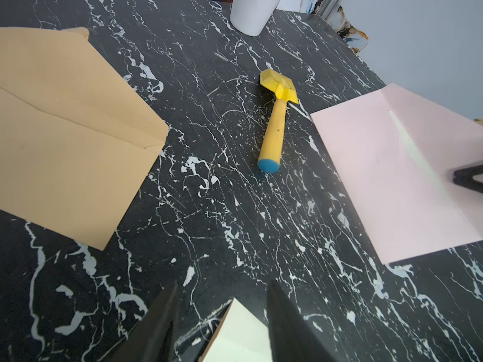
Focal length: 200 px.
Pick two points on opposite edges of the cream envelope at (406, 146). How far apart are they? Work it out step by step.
True size ~ 21.4 cm
Opposite edges: (384, 87), (444, 249)
Size in the image = sqrt((444 - 384)**2 + (249 - 87)**2) = 173 px
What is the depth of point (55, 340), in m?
0.127
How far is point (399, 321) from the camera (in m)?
0.214
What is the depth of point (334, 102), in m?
0.376
